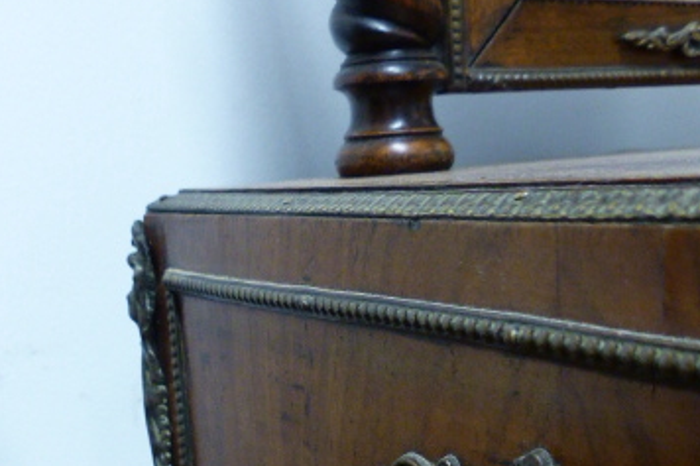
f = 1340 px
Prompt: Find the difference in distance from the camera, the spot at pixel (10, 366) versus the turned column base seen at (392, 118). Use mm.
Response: roughly 104 mm

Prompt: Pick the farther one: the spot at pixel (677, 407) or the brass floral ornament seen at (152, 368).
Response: the brass floral ornament seen at (152, 368)

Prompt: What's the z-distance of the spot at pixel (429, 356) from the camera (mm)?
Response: roughly 396 mm

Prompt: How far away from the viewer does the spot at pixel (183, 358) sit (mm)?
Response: roughly 546 mm

